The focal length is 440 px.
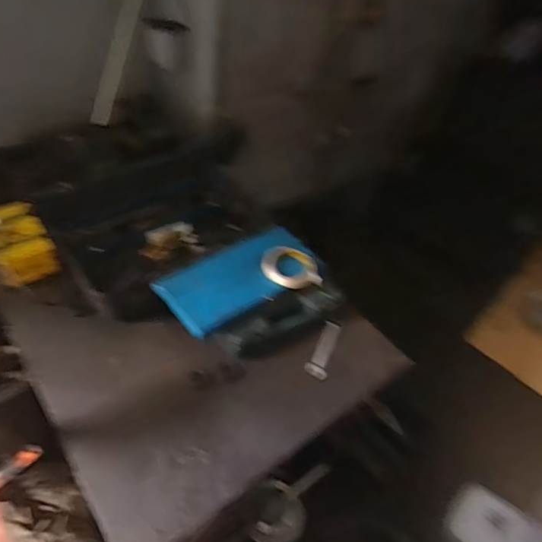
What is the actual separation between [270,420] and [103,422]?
289 millimetres

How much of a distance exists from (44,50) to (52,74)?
0.058 m

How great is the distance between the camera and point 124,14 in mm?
1123

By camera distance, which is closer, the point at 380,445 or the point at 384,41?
the point at 380,445

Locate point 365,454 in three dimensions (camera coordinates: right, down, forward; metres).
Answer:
(0.289, 0.567, 1.363)

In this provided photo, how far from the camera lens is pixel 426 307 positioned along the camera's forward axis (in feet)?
6.920

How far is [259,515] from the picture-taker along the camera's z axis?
4.042 feet

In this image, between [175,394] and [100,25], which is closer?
[175,394]

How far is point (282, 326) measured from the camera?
2.826ft

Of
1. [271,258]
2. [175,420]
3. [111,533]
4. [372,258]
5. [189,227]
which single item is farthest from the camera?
[372,258]

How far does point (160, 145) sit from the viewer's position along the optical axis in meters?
1.195

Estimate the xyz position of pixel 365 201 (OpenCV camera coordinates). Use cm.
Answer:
(42.1, -30.9, 199.1)

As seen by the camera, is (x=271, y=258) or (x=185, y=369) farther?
(x=271, y=258)

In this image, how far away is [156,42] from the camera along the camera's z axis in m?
1.119

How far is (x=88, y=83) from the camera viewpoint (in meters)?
1.147

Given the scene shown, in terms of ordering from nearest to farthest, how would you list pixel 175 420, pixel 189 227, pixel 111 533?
pixel 111 533, pixel 175 420, pixel 189 227

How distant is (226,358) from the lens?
817mm

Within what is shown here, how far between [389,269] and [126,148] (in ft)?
4.640

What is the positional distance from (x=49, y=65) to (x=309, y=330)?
0.951m

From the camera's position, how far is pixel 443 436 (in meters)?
1.988

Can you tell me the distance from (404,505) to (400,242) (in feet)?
3.583

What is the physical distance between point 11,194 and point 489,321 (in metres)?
1.740

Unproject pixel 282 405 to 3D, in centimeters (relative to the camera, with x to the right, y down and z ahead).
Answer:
(2.0, 24.6, 79.8)
